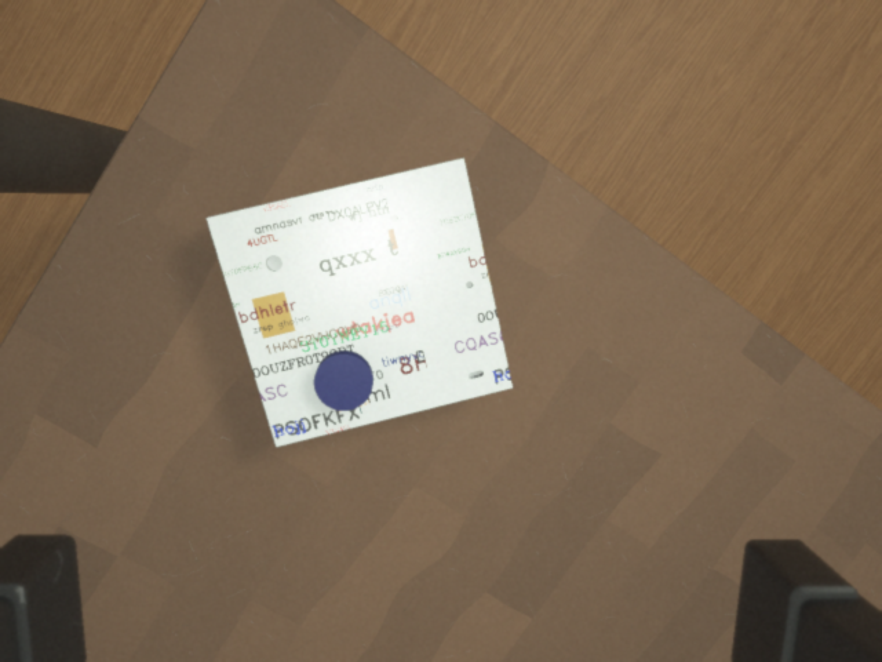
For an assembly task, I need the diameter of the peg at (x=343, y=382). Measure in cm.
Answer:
4.1
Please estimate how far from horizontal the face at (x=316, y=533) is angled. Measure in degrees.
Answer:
0
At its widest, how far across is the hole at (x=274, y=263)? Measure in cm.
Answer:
1.1
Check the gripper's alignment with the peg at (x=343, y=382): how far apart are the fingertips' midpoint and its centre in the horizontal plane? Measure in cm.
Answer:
6.8
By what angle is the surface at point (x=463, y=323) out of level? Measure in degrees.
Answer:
0
